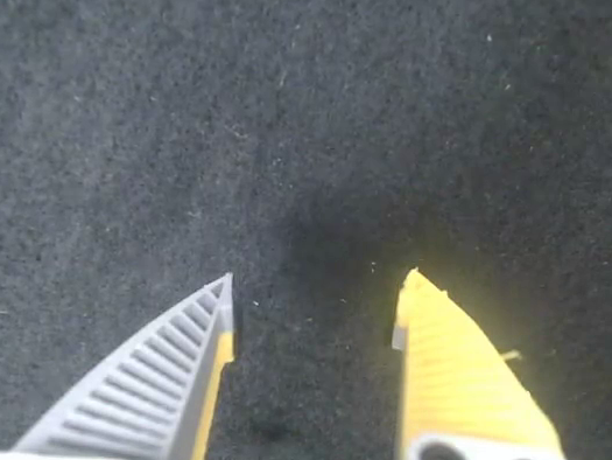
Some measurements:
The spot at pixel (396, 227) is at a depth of 15 centimeters.
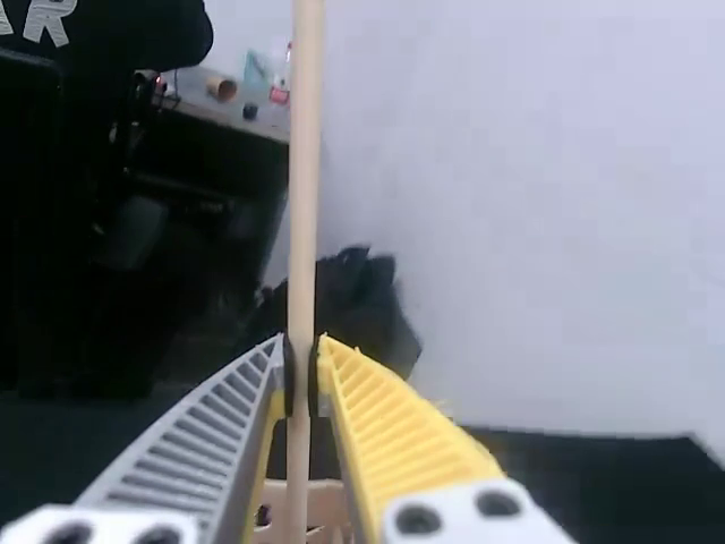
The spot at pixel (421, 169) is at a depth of 82 centimeters.
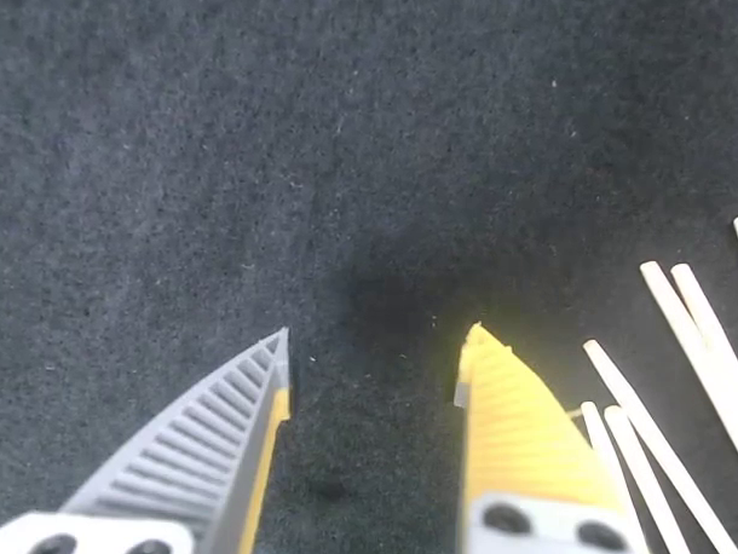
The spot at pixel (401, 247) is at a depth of 14 centimeters.
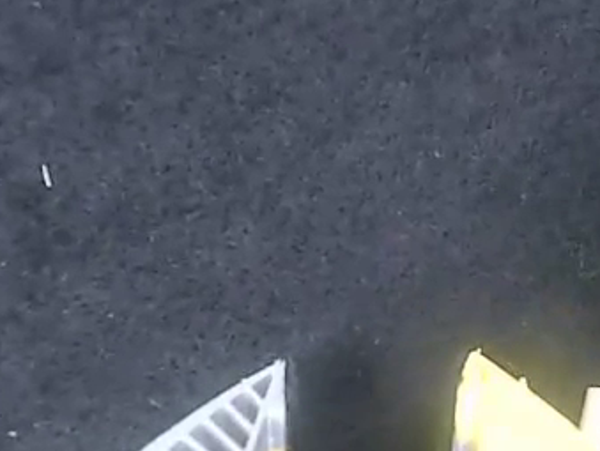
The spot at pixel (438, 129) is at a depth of 14 centimeters.
